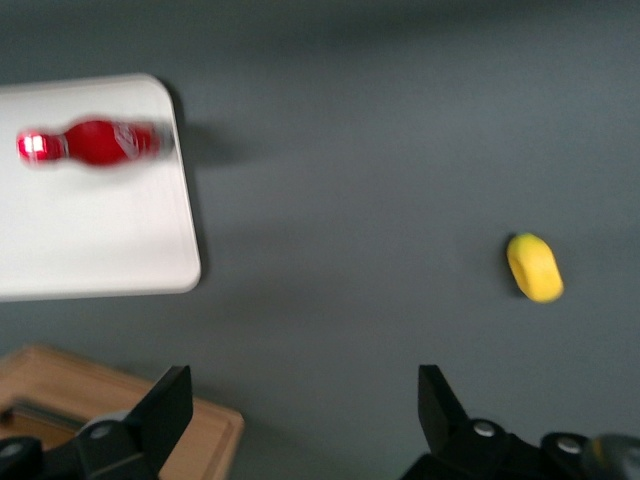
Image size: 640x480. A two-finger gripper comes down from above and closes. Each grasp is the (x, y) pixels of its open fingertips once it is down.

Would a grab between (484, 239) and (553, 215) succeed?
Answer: No

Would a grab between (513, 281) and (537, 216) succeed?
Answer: No

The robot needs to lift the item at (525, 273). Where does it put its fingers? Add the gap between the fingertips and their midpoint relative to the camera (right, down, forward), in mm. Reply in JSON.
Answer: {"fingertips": [[502, 290], [558, 240]], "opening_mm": 87, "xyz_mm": [247, 31, 460]}

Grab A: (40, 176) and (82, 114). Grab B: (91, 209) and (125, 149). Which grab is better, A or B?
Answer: A

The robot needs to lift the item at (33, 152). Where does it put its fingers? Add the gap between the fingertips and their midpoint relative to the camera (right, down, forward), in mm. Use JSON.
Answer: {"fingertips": [[39, 105], [91, 179]], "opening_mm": 71, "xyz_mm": [-222, -84, 328]}

